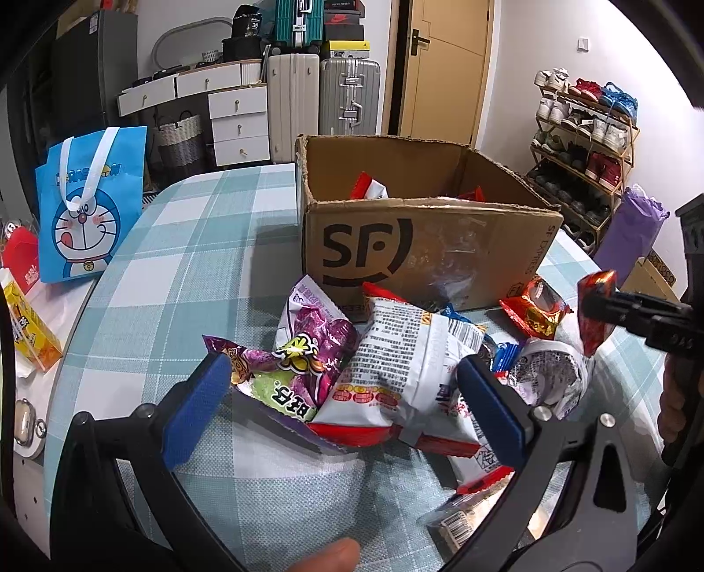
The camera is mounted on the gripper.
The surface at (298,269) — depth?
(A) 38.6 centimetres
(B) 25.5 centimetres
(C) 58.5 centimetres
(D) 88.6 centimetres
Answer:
(B)
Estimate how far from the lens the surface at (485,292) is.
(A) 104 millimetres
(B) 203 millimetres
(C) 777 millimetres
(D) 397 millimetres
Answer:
(B)
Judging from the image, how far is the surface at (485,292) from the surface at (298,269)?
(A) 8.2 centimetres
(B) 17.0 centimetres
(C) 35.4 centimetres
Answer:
(B)
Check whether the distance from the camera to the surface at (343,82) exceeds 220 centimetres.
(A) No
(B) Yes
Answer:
(A)
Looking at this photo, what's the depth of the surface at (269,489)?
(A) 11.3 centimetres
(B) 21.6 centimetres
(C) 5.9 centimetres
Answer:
(A)
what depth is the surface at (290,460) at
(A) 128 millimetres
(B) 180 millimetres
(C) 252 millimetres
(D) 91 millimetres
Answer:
(A)
